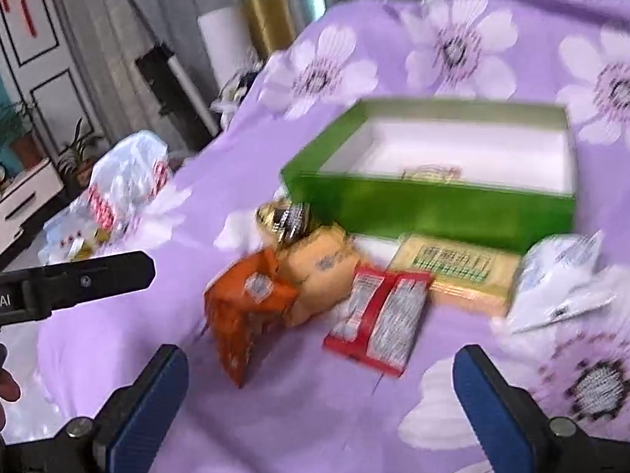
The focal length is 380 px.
To get the green box located at (434, 209) to the orange packet located at (244, 308), which way does it have to go in the frame: down or up? -> Down
Given that the red packet located at (379, 320) won't move, must the orange packet located at (244, 308) go left or right to reach it? -> Right
Where is the green box located at (434, 209) vertically in the frame compared to the red packet located at (379, 320), up or down? -> Up
